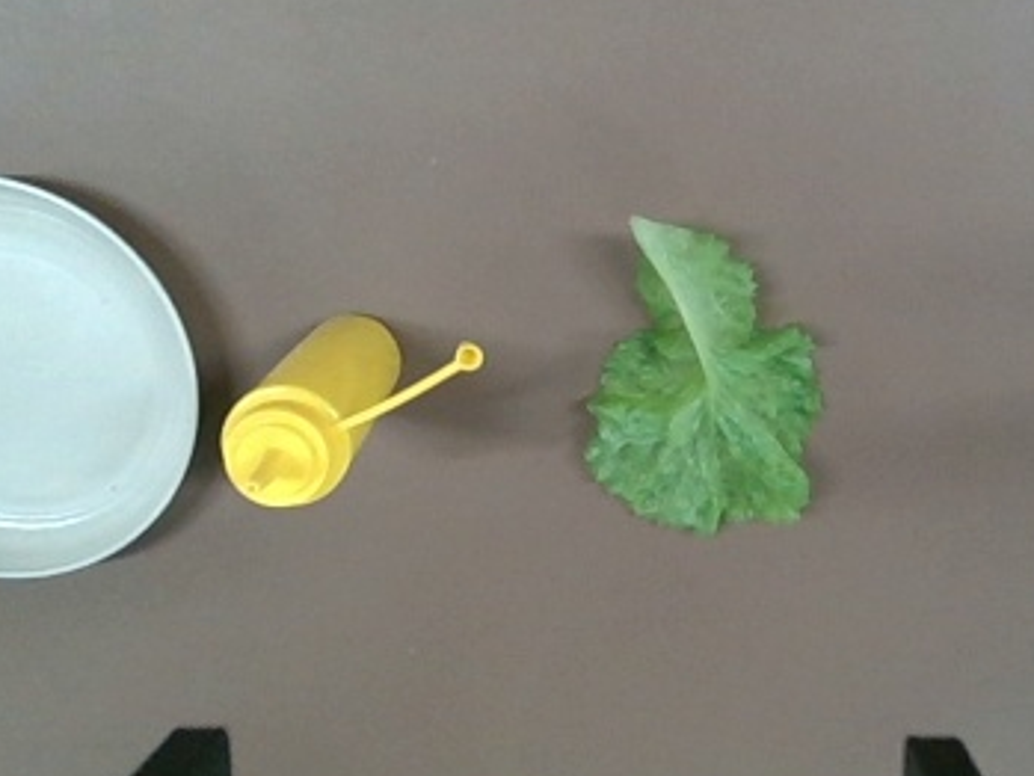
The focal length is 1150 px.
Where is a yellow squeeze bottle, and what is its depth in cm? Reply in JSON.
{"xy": [294, 436], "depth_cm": 41.4}
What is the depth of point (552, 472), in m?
0.578
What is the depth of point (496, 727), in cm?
61.3
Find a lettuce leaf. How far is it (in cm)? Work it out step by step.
Location: (709, 401)
Edges: (681, 525), (742, 263)
Apparent size = √((742 − 681)² + (525 − 263)²) = 269 px
True size ≈ 13.6 cm
Distance = focal length × true size / apparent size = 1150 × 13.6 / 269 = 58.1 cm
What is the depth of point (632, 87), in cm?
53.2
